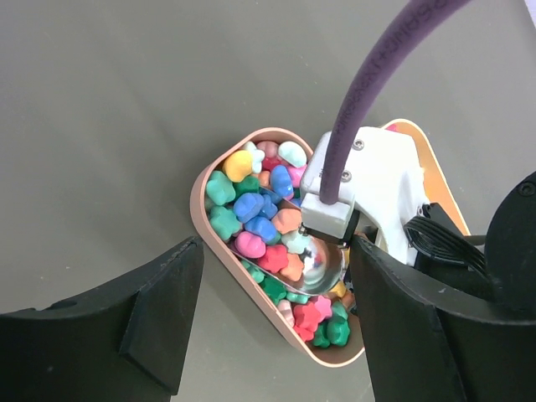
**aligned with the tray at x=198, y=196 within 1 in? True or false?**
False

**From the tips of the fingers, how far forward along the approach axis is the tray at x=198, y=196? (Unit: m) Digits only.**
0.063

